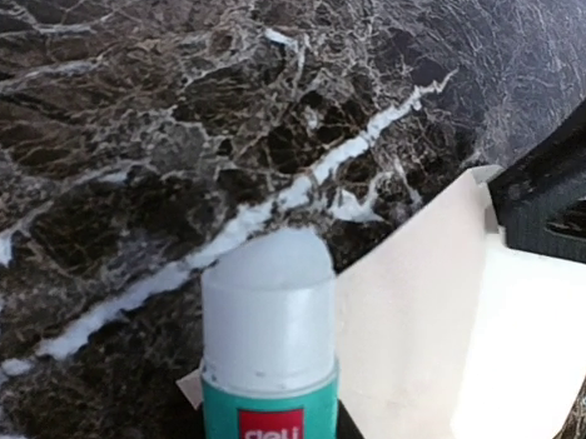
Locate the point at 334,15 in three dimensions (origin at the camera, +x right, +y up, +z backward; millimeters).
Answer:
(15, 67, -131)

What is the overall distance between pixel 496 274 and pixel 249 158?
0.393 ft

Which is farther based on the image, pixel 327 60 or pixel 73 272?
pixel 327 60

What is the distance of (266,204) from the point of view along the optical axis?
0.11 metres

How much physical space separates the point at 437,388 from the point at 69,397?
0.12 m

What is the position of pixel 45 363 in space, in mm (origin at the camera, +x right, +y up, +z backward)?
(-53, -32, -79)

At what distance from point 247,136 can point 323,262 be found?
0.182 feet

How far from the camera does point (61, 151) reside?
0.08 meters

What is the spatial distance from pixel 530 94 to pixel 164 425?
0.745 ft

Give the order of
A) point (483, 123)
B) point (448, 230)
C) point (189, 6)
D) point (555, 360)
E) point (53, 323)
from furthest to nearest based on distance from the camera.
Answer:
point (555, 360) → point (483, 123) → point (448, 230) → point (189, 6) → point (53, 323)

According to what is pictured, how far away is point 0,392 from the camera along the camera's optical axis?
7.3cm

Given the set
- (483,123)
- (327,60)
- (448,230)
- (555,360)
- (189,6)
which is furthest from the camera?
(555,360)

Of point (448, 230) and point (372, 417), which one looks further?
point (448, 230)

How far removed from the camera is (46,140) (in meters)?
0.08

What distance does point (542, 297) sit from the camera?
0.19 metres

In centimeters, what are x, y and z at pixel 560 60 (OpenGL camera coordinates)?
(18.5, 10.4, -24.1)

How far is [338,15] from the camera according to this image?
13.2cm

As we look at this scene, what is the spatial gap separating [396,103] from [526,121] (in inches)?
4.01

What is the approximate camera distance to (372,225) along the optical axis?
130mm

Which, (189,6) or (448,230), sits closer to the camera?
(189,6)

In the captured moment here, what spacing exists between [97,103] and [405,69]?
4.20 inches

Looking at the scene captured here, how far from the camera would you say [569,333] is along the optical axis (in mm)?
210

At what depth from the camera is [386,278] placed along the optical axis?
13.3cm
